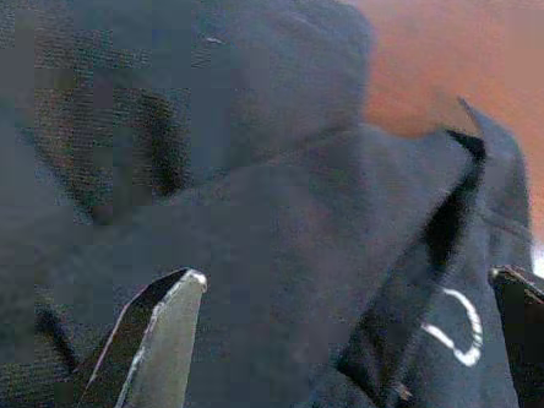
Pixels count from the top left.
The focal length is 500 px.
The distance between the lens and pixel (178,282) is 0.10 meters.
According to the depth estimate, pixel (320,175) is 0.19 meters from the camera.
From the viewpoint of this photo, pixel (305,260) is 0.17 meters away.
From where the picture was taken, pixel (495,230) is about 0.27 meters away.
